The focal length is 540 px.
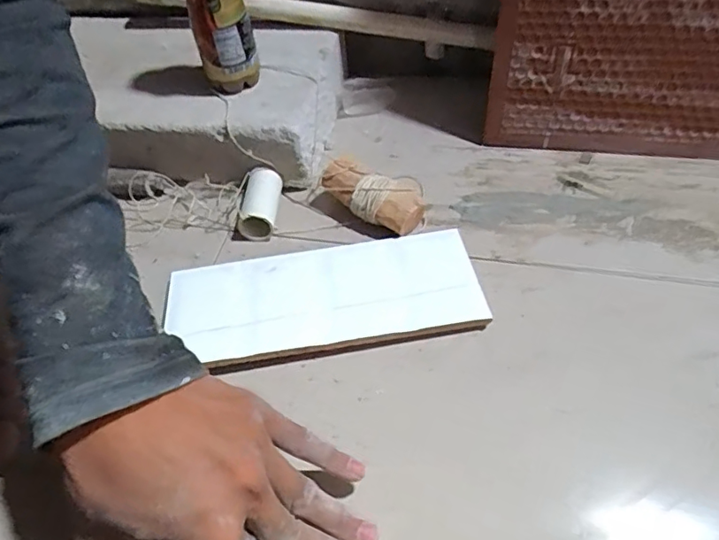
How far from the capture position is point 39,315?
0.818 feet

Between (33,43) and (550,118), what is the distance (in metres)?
0.427

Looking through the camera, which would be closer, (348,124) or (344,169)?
(344,169)

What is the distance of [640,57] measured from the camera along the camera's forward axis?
45.9 centimetres

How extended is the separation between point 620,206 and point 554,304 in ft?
0.427

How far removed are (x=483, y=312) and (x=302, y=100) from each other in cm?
25.4

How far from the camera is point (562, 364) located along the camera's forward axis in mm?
395

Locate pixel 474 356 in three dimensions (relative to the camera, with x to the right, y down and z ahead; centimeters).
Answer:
(8.6, 6.4, 40.6)

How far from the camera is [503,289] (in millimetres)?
439

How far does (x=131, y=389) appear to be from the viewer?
25.5 cm

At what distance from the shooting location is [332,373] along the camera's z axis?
16.00 inches

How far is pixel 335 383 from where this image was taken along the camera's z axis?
0.401 m

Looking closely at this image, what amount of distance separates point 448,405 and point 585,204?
234 mm

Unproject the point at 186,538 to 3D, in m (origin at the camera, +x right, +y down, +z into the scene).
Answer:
(-0.080, 0.124, 0.252)

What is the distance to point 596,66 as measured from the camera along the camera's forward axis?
1.555 ft

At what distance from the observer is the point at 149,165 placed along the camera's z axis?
52.0cm

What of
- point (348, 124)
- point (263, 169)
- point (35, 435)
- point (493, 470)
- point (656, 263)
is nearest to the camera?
point (35, 435)

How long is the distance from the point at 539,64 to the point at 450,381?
0.962 feet

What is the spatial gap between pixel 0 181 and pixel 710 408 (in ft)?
1.452

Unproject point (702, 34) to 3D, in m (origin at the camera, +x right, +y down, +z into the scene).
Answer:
(0.280, -0.192, 0.439)

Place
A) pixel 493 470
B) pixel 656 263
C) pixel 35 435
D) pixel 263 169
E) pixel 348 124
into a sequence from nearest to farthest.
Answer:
pixel 35 435 < pixel 493 470 < pixel 656 263 < pixel 263 169 < pixel 348 124

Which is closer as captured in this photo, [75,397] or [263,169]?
[75,397]

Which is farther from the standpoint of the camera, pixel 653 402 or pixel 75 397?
pixel 653 402
